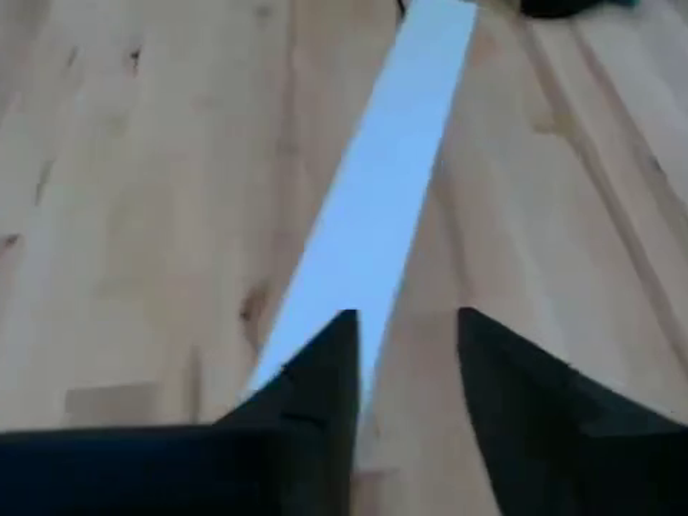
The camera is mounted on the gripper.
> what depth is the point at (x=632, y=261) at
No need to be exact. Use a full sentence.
The depth of the point at (x=632, y=261) is 0.29 metres.
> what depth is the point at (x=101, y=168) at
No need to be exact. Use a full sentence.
The depth of the point at (x=101, y=168) is 0.33 metres.
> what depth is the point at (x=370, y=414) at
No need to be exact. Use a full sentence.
The depth of the point at (x=370, y=414) is 0.24 metres.
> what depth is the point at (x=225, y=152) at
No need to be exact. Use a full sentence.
The depth of the point at (x=225, y=152) is 0.33 metres.
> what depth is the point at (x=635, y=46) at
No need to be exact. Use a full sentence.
The depth of the point at (x=635, y=46) is 0.41 metres.
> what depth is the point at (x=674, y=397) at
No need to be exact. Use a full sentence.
The depth of the point at (x=674, y=397) is 0.24 metres.
